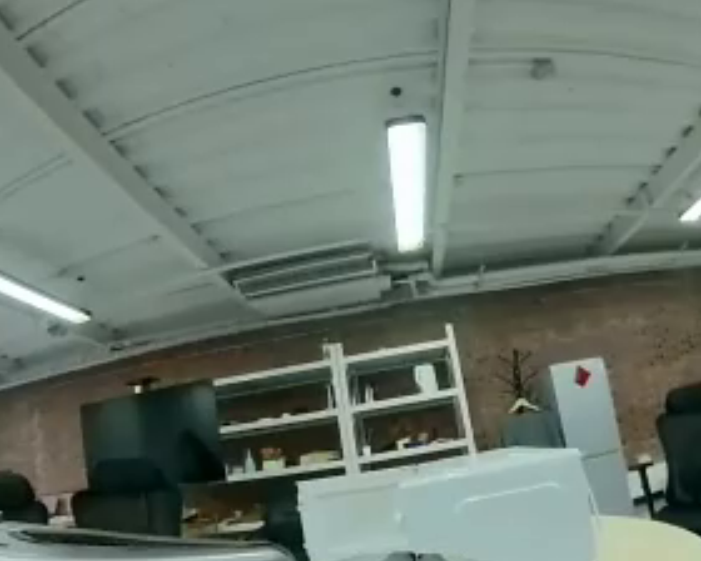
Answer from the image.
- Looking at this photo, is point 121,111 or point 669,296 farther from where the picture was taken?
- Point 669,296.
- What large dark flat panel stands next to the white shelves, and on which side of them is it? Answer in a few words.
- A black screen, on the left
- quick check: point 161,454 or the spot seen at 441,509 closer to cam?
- The spot seen at 441,509.
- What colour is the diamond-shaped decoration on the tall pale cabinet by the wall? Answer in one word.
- Red
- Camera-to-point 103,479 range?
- Approximately 1.43 meters.
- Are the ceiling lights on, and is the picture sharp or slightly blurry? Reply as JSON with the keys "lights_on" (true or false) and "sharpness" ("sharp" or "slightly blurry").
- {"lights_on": true, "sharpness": "slightly blurry"}
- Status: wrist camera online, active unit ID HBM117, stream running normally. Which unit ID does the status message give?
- HBM117
